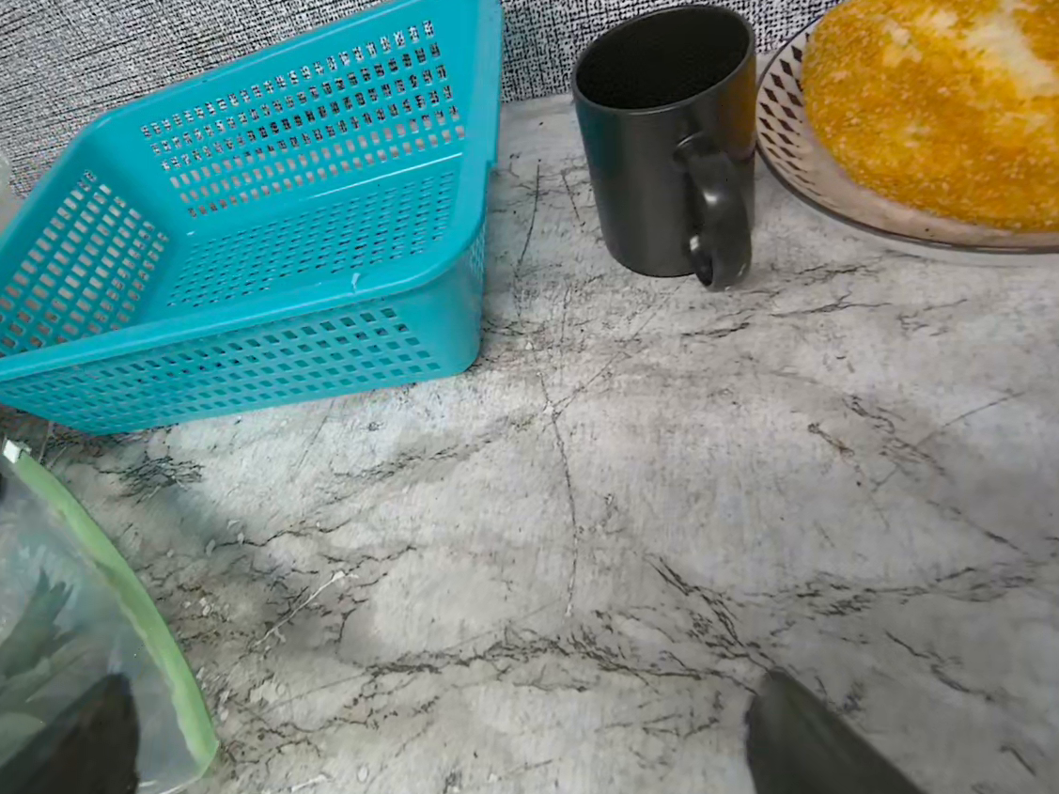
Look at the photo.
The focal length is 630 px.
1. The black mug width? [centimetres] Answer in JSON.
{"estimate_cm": 7.7}
